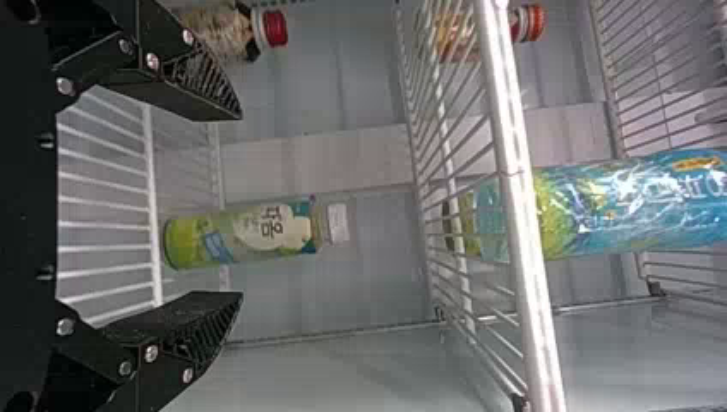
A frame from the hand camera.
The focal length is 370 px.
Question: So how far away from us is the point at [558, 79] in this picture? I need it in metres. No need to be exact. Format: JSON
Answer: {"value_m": 0.54}

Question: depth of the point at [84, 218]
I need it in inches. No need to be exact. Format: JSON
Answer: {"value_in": 16}

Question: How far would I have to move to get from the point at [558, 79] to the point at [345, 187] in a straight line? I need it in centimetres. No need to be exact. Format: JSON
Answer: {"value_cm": 35}

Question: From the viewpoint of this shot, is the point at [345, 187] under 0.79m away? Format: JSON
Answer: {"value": true}

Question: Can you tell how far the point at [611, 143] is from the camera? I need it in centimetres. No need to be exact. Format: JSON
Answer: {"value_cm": 51}

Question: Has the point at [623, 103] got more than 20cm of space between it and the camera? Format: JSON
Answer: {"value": true}

